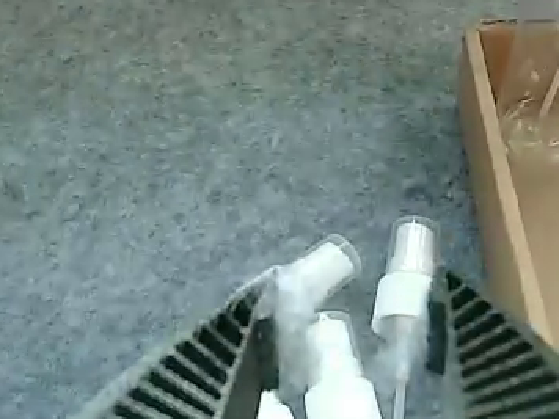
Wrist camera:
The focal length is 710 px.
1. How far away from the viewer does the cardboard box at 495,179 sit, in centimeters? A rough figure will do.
approx. 23 cm
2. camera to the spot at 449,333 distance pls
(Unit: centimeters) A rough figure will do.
approx. 11 cm
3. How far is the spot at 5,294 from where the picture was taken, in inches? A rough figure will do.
approx. 10 in
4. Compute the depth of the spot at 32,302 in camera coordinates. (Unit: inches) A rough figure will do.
approx. 10 in
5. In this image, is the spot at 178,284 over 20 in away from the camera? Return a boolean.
false
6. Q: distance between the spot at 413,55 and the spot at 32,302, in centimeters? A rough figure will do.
approx. 19 cm
